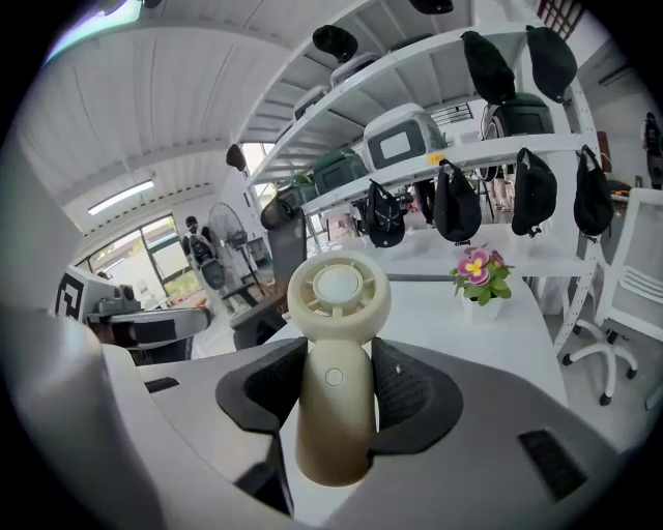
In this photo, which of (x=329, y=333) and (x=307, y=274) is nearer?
(x=329, y=333)

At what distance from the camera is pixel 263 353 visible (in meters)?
0.072

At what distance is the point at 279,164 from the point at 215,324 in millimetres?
2531

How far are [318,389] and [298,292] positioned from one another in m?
0.060

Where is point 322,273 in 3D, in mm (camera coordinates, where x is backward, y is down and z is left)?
(-106, 6, 10)

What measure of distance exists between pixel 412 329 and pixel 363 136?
128.6cm

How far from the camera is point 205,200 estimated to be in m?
3.306

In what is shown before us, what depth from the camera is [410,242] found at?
877mm

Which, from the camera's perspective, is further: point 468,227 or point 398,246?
point 398,246

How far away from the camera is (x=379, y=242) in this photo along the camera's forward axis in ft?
2.049

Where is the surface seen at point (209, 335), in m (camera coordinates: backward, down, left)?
(-1.797, 1.044, 1.869)

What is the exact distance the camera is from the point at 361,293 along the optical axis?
9.9 cm

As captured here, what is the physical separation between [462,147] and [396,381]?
0.605m

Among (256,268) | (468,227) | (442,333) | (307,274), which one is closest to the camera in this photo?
(307,274)

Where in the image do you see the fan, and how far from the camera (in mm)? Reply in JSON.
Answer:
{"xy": [334, 373], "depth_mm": 76}

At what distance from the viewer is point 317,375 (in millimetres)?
76

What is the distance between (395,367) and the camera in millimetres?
69

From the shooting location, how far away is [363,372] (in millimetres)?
78
